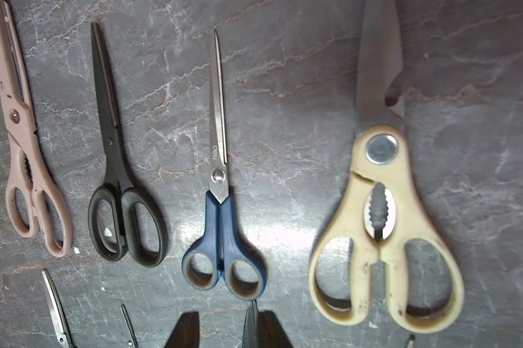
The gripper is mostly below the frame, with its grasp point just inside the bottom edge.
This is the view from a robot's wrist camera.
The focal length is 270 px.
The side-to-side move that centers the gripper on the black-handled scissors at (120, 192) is 8 centimeters to the left.
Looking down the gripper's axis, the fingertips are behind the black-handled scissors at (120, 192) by 12 centimeters.
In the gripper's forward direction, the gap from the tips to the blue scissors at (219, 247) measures 9 centimeters.
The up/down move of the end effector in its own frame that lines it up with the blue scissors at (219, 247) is 5 centimeters down.
